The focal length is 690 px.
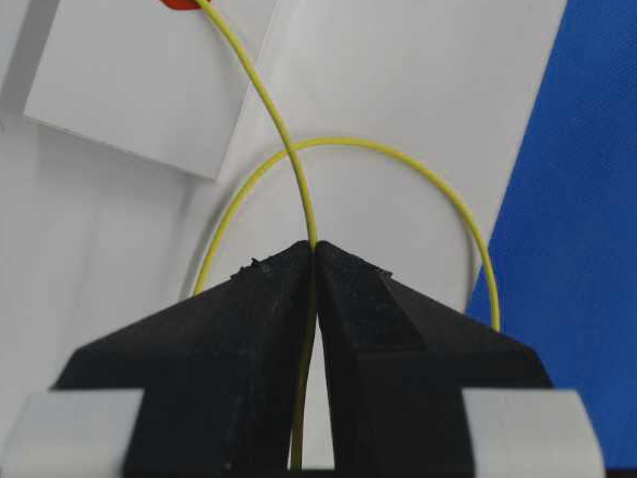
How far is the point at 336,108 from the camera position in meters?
0.212

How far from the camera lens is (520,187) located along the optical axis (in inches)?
9.03

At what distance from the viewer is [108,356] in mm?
76

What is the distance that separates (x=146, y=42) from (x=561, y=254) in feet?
0.488

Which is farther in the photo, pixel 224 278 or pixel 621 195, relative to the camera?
pixel 621 195

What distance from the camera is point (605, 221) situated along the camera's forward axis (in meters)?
0.234

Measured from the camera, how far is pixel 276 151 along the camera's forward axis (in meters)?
0.210

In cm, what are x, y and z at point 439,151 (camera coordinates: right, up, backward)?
(3.8, 2.8, -21.9)

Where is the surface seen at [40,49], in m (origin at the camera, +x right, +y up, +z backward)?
(-0.079, 0.054, -0.193)

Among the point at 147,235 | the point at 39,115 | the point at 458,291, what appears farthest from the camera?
the point at 458,291

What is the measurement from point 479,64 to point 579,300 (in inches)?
3.39

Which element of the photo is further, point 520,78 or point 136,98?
point 520,78

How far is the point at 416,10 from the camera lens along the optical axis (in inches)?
8.45

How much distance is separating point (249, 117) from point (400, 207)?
5.5 centimetres

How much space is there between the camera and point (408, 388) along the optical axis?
7.2 centimetres

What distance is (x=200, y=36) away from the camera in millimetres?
184

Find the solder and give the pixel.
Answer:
(271, 109)

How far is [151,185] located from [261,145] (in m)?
0.035
